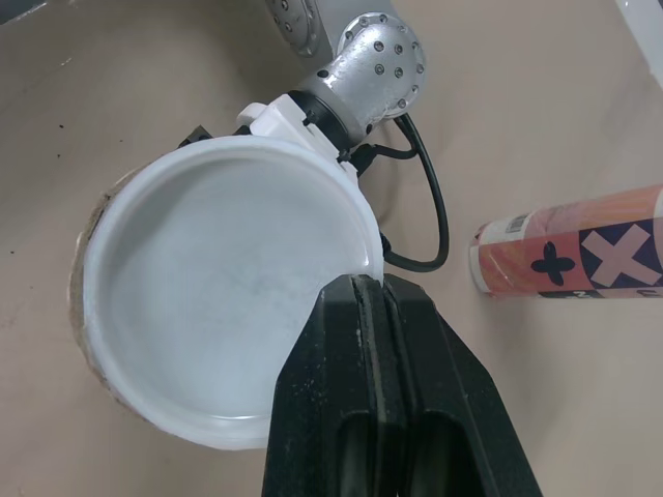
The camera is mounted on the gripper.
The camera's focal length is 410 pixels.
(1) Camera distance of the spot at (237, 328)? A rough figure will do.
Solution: 0.10 m
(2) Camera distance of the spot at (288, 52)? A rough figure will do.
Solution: 0.26 m
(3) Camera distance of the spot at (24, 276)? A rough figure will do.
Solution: 0.19 m
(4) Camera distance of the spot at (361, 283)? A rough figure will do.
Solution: 0.08 m
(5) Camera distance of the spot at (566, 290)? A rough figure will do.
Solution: 0.27 m
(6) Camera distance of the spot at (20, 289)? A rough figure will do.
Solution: 0.18 m
